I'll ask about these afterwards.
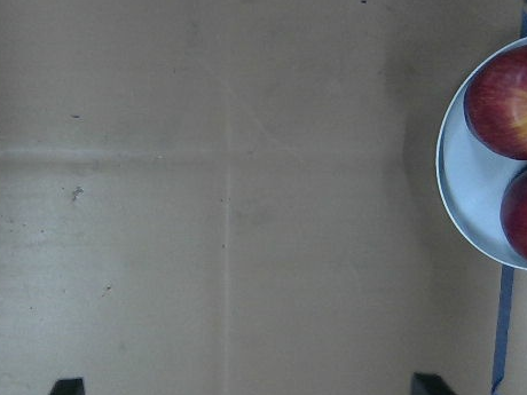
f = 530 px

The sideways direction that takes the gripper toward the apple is right.
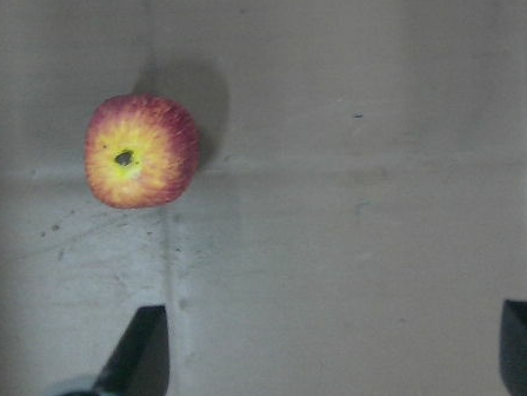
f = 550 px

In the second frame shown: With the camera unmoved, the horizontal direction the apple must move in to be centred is right.
